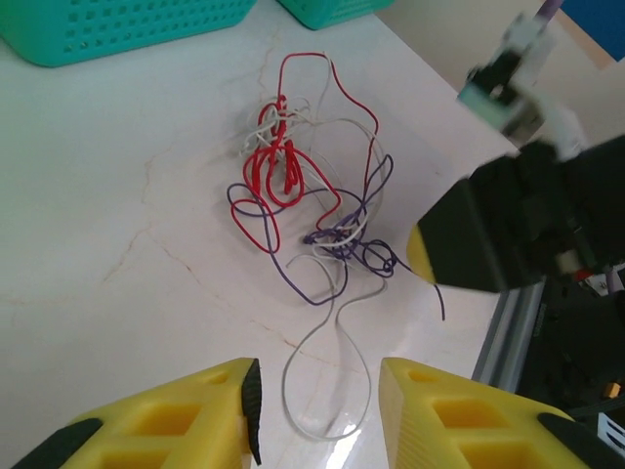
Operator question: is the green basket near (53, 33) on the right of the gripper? No
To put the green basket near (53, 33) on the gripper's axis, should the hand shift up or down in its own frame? up
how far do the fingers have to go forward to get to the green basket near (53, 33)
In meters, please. 0.175
